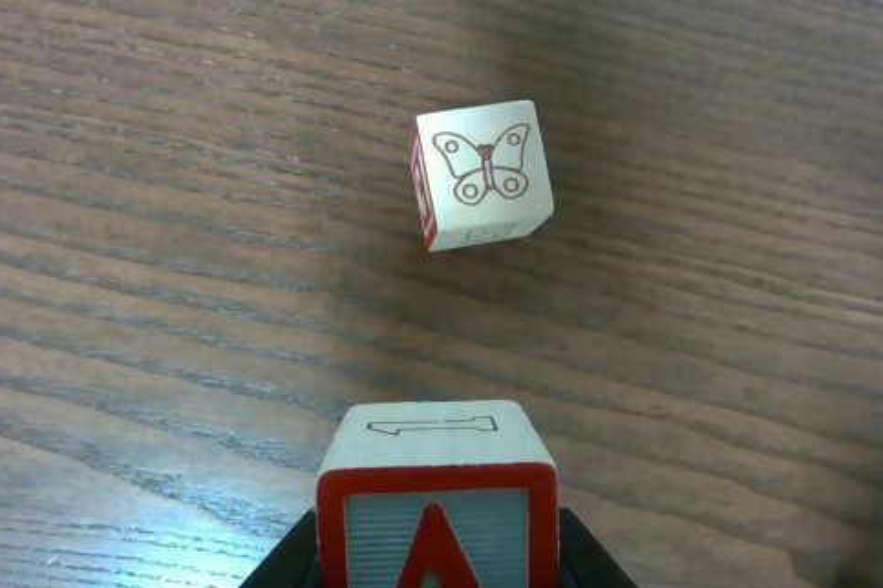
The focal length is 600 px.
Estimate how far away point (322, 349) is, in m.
0.170
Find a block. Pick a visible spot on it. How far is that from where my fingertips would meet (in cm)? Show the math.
Where the fingertips would meet: at (431, 539), depth ≈ 9.5 cm
Block: at (437, 473), depth ≈ 7.2 cm
Forward = object depth − fingertip depth = 7.2 − 9.5 = -2.3 cm
Right of the fingertips ≈ 0.1 cm
Down from the fingertips ≈ -1.6 cm
Total distance = √(forward² + right² + down²) = √((-2.3)² + 0.1² + (-1.6)²) = 2.8 cm
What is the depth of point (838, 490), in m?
0.184
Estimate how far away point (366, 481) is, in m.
0.072
